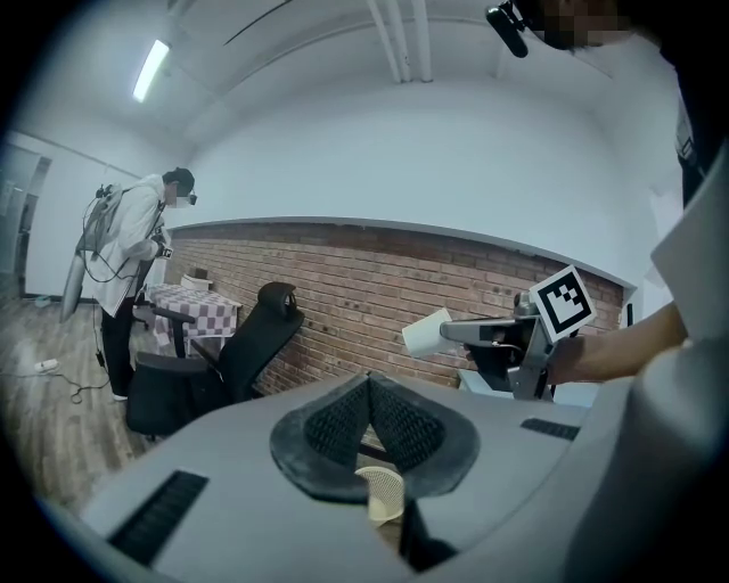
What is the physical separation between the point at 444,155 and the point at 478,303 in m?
0.827

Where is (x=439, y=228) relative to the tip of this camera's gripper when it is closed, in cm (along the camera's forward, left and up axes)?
(65.8, -34.0, 35.2)

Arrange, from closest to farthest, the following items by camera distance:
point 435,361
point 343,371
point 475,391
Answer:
point 475,391 < point 435,361 < point 343,371

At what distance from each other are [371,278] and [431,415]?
91.1cm

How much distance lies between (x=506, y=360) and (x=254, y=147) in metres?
2.250

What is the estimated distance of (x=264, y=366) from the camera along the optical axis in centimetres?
65.6

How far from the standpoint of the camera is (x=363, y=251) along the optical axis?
0.986 meters

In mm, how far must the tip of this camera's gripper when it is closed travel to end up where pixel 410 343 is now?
175

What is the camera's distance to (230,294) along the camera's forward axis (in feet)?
4.261

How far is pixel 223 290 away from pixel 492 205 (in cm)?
209.7

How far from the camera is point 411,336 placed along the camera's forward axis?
271mm

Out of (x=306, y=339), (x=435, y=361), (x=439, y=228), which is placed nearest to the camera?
(x=439, y=228)

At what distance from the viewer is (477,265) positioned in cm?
81.3

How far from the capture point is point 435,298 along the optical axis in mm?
864

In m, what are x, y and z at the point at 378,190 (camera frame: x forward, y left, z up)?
(0.845, -0.064, 0.533)

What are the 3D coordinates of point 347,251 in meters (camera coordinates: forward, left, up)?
(1.013, 0.113, 0.234)

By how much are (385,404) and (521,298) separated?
0.772 ft

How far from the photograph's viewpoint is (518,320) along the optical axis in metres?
0.162

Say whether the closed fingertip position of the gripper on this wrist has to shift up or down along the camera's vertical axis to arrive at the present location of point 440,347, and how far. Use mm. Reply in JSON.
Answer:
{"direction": "down", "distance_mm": 36}

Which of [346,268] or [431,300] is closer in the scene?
[431,300]

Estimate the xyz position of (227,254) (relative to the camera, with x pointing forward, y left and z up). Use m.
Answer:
(1.360, 1.329, 0.340)

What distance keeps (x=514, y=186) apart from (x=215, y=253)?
2.461 meters

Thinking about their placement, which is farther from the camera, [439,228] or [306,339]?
[306,339]

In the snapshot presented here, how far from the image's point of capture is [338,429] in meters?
0.071

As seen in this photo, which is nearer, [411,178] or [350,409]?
[350,409]

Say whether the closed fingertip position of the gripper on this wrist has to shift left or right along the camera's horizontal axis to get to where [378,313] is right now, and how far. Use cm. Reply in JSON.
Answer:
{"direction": "right", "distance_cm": 5.7}

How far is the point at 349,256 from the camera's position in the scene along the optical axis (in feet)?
3.307
